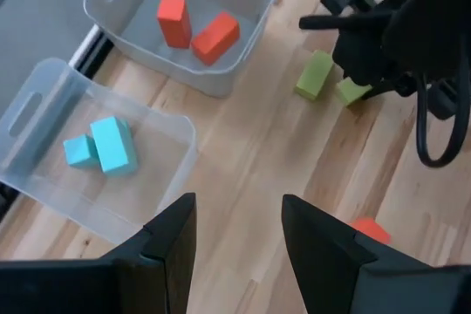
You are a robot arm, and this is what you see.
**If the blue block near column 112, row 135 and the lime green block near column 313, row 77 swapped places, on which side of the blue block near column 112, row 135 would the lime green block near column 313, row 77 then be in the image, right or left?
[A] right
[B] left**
[B] left

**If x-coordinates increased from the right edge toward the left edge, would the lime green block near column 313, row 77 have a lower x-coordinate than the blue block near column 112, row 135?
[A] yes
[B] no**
[A] yes

